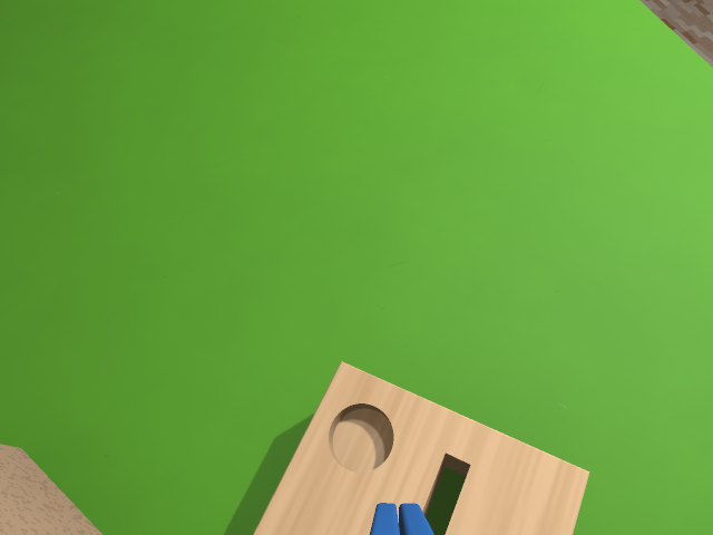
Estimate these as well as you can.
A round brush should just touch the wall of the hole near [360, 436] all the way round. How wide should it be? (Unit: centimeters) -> 2.2
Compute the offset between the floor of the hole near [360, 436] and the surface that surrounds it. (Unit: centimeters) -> 0.8
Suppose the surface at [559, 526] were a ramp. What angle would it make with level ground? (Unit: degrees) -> 0
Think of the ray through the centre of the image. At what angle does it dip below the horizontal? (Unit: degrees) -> 60
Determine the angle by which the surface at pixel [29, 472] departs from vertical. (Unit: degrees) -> 0
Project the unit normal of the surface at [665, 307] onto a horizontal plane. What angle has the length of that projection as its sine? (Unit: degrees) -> 0
